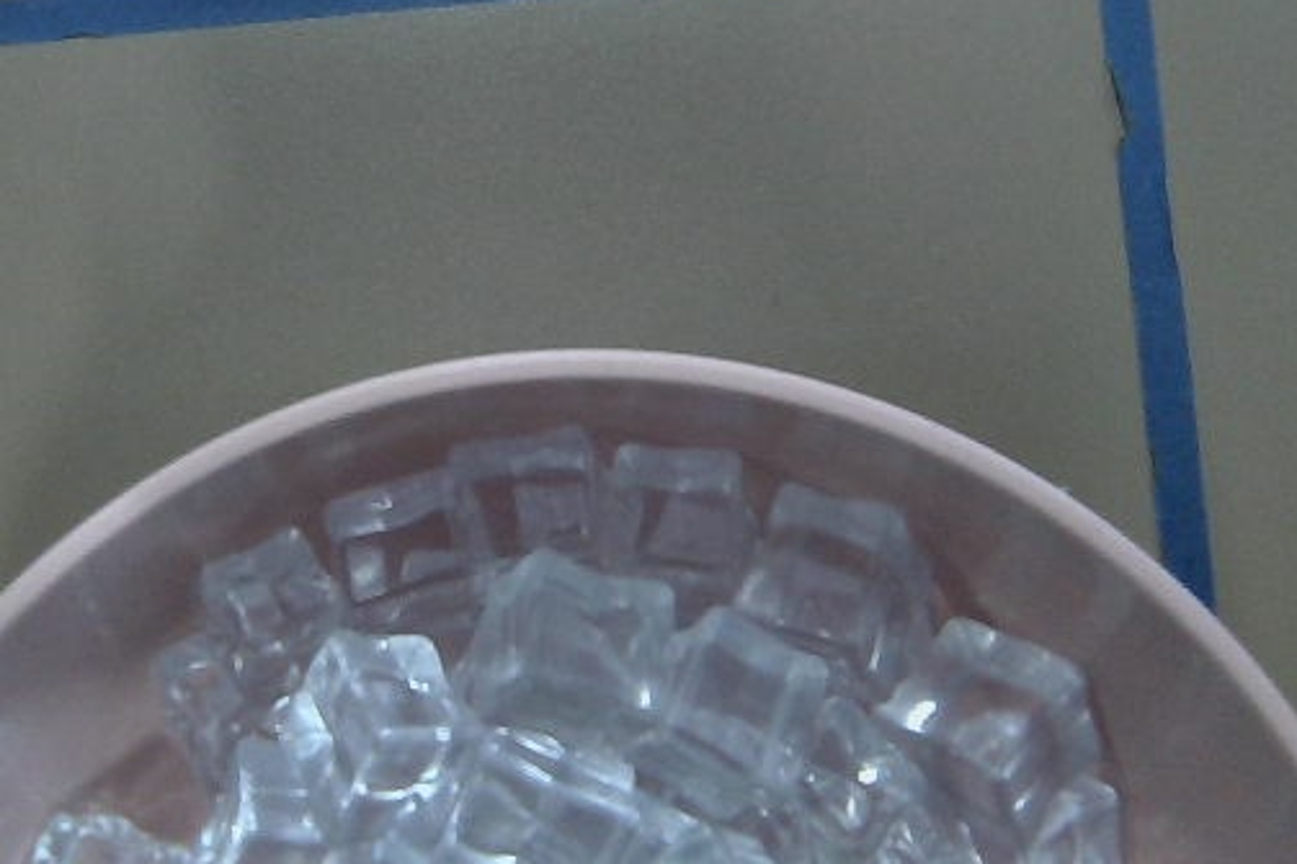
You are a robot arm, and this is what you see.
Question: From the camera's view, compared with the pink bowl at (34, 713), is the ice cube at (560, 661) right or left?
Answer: right

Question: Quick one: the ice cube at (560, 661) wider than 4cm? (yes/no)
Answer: no

